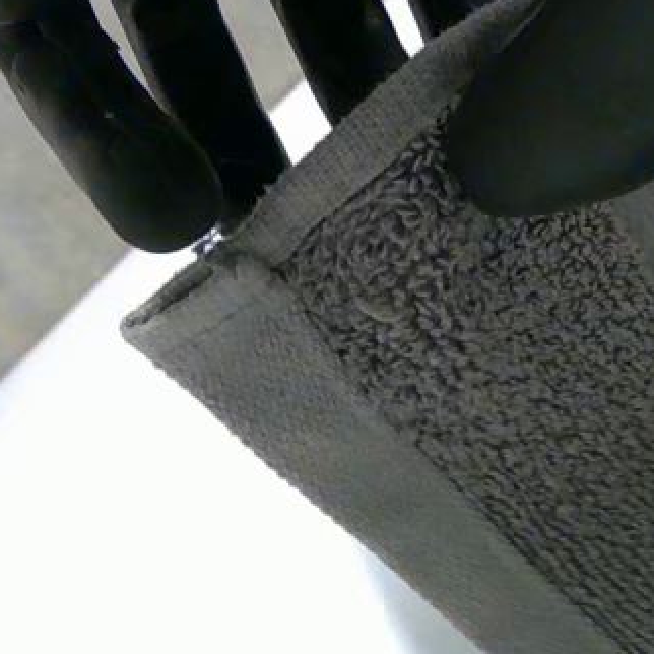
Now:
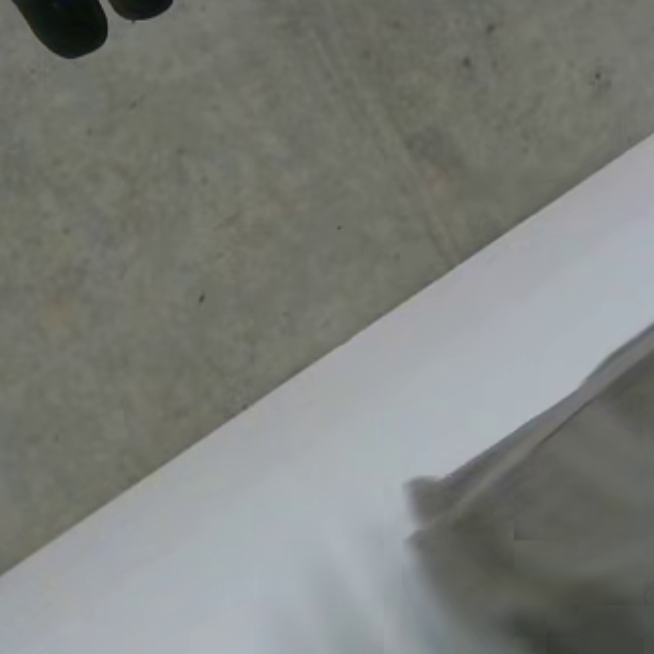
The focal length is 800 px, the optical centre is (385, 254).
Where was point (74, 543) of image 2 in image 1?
[112, 288]
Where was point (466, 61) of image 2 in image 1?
out of view
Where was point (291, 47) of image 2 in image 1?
out of view
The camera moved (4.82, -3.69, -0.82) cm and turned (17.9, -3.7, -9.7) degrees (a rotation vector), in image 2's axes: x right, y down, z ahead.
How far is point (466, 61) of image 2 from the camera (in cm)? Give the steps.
Match in image 1: out of view, so can't triangulate
Depth by eye ≈ 72.0 cm
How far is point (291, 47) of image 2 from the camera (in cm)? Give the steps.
Match in image 1: out of view, so can't triangulate
Depth by eye ≈ 67.2 cm
